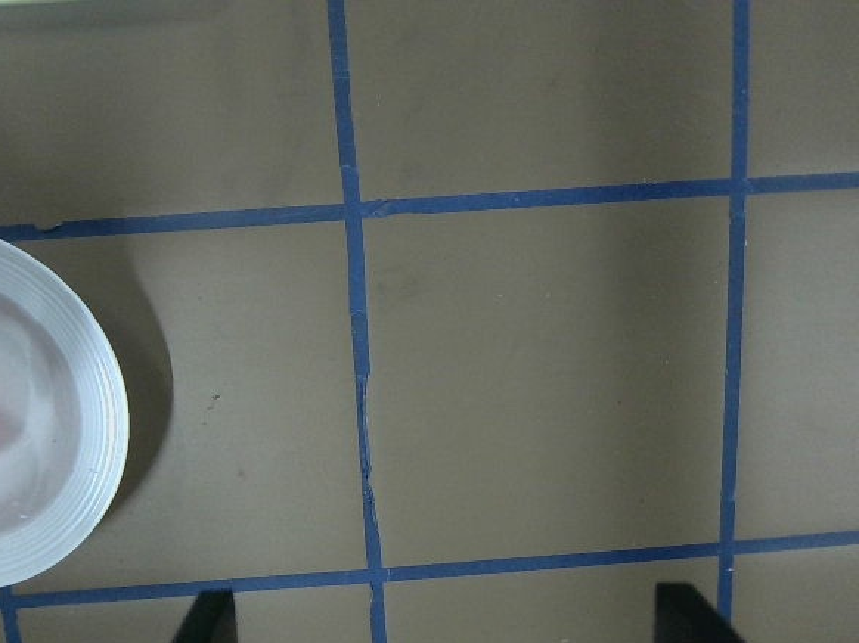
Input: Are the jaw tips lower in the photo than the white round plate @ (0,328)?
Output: Yes.
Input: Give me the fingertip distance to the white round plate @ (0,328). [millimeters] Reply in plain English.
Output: The distance separating the white round plate @ (0,328) from the fingertips is 362 mm.
